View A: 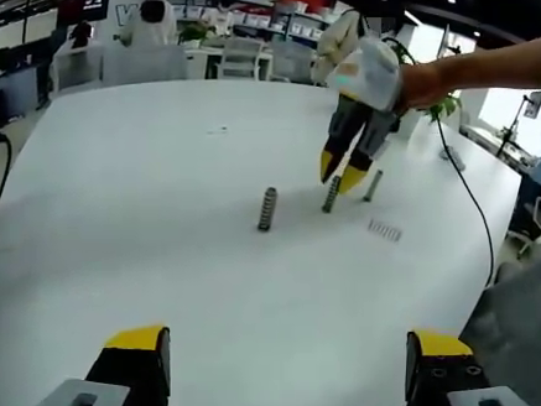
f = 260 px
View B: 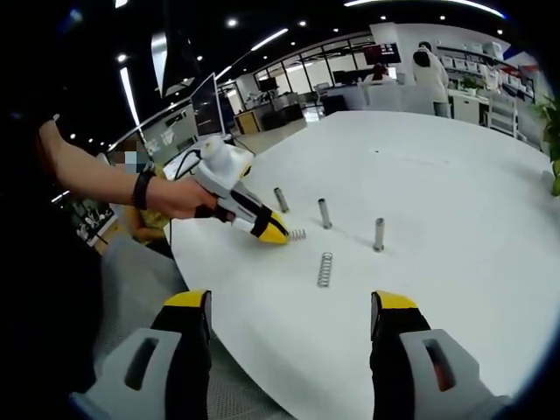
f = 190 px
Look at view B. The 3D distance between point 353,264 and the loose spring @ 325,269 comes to 4 cm.
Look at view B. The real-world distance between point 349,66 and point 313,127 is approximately 579 cm.
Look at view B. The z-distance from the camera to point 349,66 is 431 cm.
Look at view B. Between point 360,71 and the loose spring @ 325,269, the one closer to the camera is the loose spring @ 325,269.
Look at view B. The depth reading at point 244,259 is 32 cm.
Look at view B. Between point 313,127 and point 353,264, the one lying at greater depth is point 313,127.
